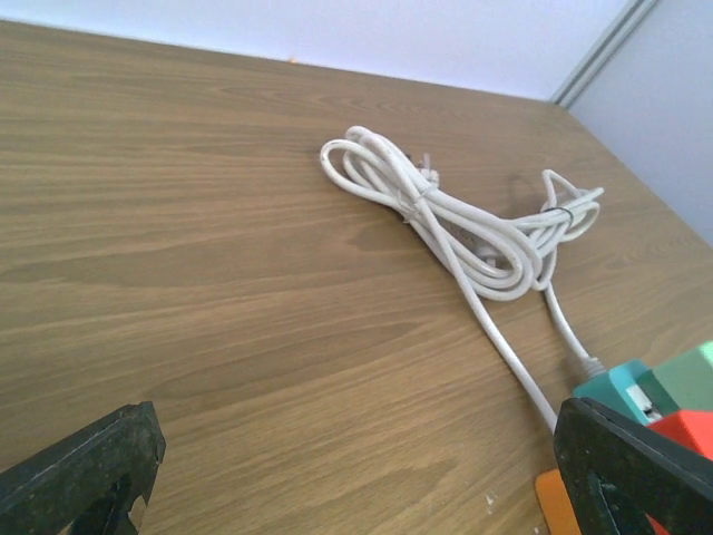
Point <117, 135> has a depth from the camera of 26.8 cm.
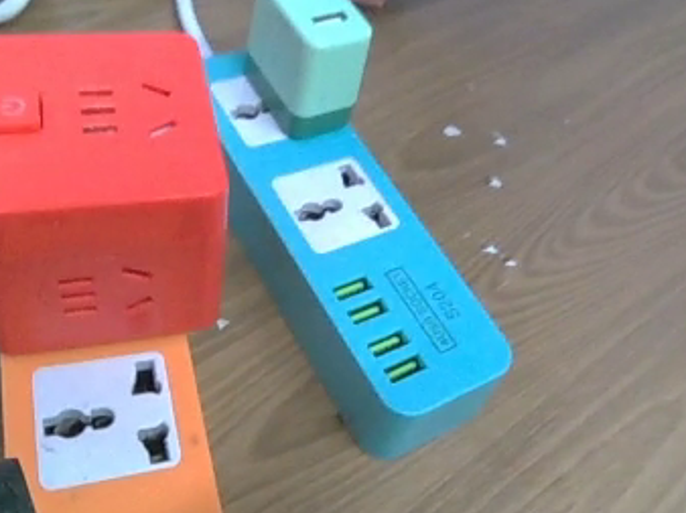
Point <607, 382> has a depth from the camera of 28.8 cm.
